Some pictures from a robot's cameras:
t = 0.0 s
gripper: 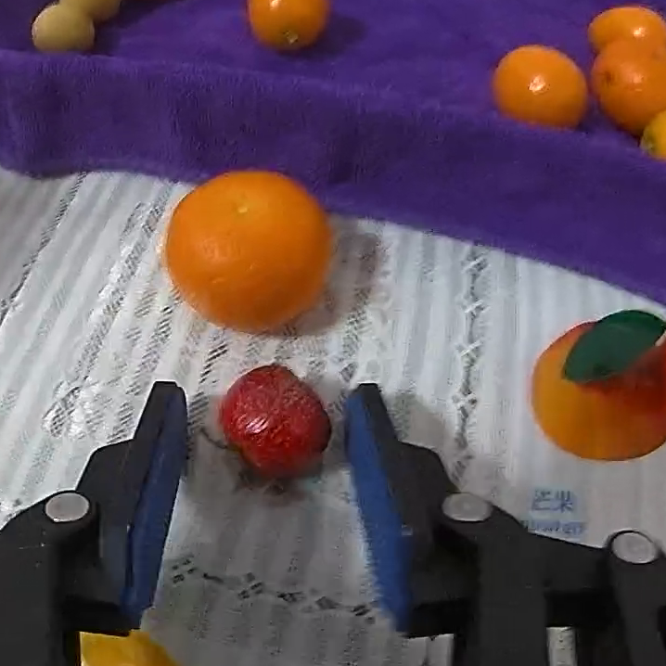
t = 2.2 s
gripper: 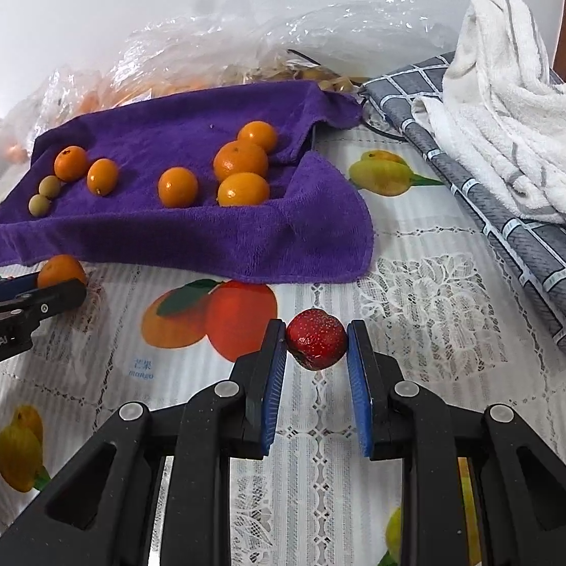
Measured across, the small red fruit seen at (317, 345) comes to 0.02 m.
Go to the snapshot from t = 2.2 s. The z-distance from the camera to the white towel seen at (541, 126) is 0.16 m.
